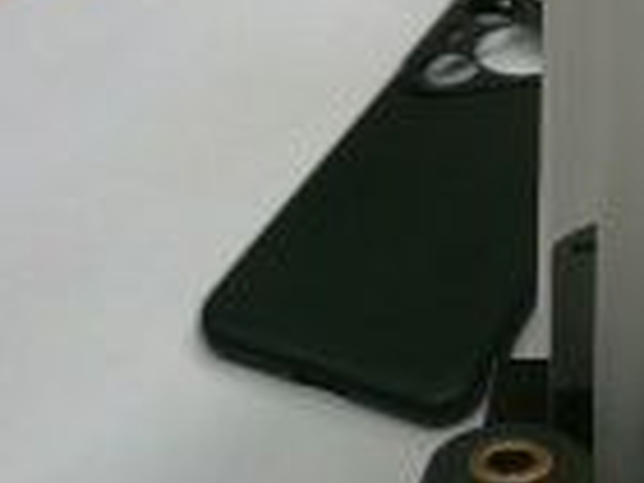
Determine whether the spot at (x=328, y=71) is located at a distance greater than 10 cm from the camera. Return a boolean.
True
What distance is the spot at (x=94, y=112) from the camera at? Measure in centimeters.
Around 34.6 cm.
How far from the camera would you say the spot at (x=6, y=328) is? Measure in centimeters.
Around 28.3 cm.
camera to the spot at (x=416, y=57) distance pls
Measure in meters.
Around 0.315 m.
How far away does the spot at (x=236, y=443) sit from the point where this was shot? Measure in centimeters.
Around 24.2 cm.
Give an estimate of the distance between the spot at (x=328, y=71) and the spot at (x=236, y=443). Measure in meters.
Around 0.143 m.
